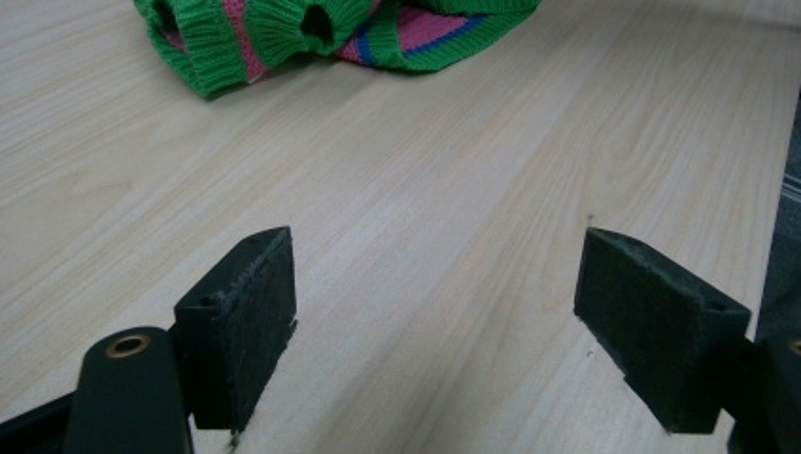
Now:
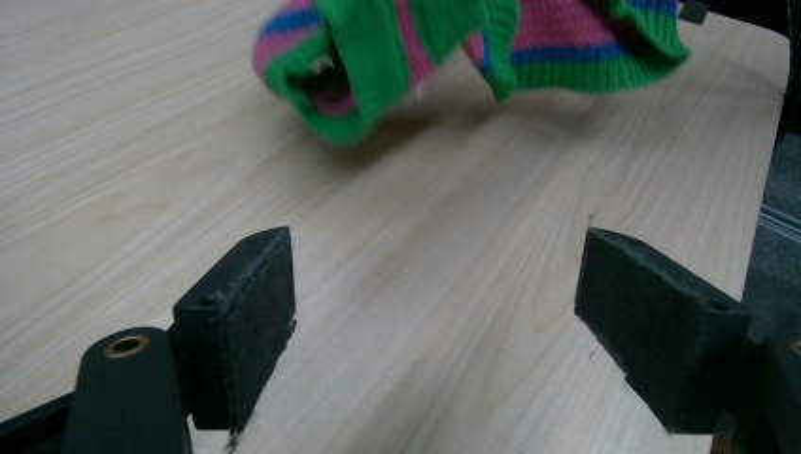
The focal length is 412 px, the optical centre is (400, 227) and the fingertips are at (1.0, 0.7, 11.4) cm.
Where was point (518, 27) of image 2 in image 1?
out of view
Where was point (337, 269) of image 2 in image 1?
[324, 249]
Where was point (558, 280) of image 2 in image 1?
[567, 255]
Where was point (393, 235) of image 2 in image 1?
[387, 209]
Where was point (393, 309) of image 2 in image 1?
[388, 292]
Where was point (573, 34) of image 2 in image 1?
out of view
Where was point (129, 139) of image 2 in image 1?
[89, 110]
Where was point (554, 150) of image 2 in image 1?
[561, 110]
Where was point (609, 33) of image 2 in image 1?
out of view
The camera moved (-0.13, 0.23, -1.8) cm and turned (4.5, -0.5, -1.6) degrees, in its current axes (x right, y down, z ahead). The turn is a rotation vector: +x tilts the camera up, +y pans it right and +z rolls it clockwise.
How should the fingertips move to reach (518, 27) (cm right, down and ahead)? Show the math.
In image 1: out of view, so can't triangulate
Depth by eye: about 21.0 cm
Right of the camera = (x - centre x) * depth / focal length = (518 - 400) * 21.0 / 412 = 6.0 cm
Down from the camera = (y - centre y) * depth / focal length = (27 - 227) * 21.0 / 412 = -10.2 cm
Offset = (right, down, depth) - fingertips = (6.0, -10.2, 21.0) - (1.0, 0.7, 11.4) = (5.0, -10.9, 9.6) cm
Is that point where the fingertips would close? no
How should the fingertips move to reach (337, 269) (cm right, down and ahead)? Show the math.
In image 1: (324, 249)
Lens distortion: small, but the parallax is too slight for a reliable depth
Depth by eye: about 17.8 cm
Right of the camera = (x - centre x) * depth / focal length = (337 - 400) * 17.8 / 412 = -2.7 cm
Down from the camera = (y - centre y) * depth / focal length = (269 - 227) * 17.8 / 412 = 1.8 cm
Offset = (right, down, depth) - fingertips = (-2.7, 1.8, 17.8) - (1.0, 0.7, 11.4) = (-3.7, 1.1, 6.4) cm
Is that point where the fingertips would close? no
